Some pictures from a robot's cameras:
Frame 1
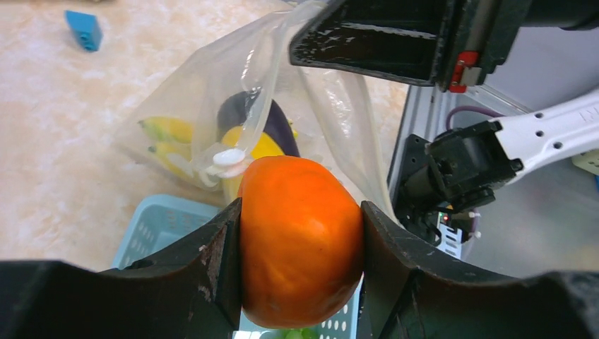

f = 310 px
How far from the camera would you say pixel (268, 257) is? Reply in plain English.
10.9 centimetres or so.
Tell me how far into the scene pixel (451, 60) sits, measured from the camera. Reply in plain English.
Roughly 13.6 centimetres.
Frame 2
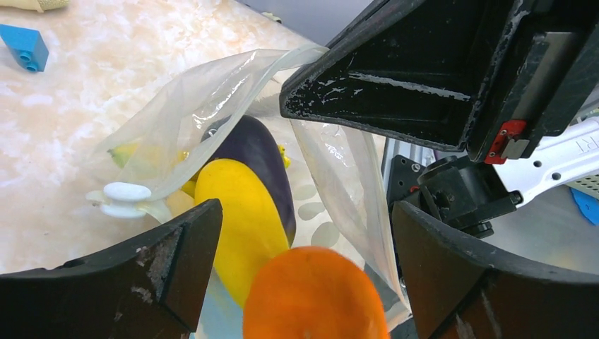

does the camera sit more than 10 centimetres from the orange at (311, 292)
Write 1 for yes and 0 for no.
1
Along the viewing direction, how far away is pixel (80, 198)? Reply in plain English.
Somewhere near 29.8 centimetres.
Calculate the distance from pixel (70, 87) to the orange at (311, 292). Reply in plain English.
The distance is about 36.0 centimetres.
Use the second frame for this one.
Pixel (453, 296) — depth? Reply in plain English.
8.7 centimetres from the camera.
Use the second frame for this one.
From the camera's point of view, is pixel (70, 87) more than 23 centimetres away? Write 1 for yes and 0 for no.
1
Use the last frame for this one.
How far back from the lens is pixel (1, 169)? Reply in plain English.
Around 28.4 centimetres.
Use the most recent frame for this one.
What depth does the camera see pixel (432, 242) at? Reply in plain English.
It's roughly 10.0 centimetres from the lens.
